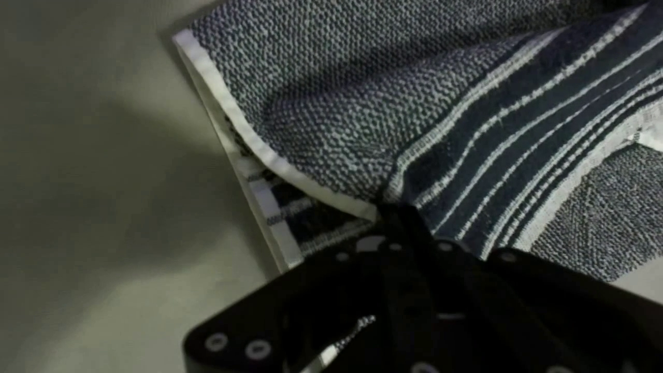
I want to know how far pixel x=520, y=252 is from the camera.
=> 122 mm.
Give the depth of pixel x=277, y=36 relative to the camera.
=> 186 mm.
At what distance from the camera does pixel x=268, y=77 appear?
=> 185 mm.
Does pixel x=555, y=266 appear deeper in the image than pixel x=469, y=77?
=> No.
Measure how far pixel x=520, y=252 and pixel x=277, y=36 are from each other.
=> 144 mm.
What distance is pixel x=123, y=324 from the camera at?
=> 207 mm.
So how far away from us is pixel x=622, y=268 in this picture?
=> 230 mm.
